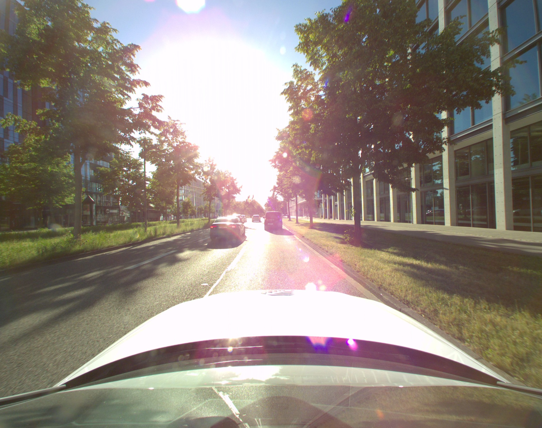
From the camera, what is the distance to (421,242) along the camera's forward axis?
8.89m

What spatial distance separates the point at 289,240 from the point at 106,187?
27016mm

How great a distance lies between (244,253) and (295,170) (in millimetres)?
13189

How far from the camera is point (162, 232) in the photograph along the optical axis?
573 inches

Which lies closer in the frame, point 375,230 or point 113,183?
point 375,230

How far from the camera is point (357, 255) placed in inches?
252

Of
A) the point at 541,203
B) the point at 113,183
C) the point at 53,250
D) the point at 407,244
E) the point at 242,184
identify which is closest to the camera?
the point at 53,250

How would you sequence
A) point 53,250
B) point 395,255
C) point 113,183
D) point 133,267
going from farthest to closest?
point 113,183, point 53,250, point 395,255, point 133,267

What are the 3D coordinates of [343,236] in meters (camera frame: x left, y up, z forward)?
(-3.95, -1.36, 11.68)

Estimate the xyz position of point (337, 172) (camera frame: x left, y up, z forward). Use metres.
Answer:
(-5.51, 3.50, 17.74)

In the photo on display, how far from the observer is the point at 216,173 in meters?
27.6

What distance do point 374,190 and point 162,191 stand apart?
34.1 m

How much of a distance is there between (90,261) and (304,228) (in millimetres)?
14085

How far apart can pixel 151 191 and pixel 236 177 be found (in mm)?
15030

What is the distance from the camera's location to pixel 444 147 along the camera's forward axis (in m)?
6.65

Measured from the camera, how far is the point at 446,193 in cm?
1676

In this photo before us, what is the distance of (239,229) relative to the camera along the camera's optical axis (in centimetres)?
1244

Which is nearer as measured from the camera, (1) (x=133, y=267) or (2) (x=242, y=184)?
(1) (x=133, y=267)

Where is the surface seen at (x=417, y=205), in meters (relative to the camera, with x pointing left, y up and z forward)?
(-14.18, 0.68, 20.12)

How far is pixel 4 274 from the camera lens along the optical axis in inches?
213

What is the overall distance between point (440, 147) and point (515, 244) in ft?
18.6

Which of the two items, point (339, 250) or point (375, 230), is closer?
point (339, 250)

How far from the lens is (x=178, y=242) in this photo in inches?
421
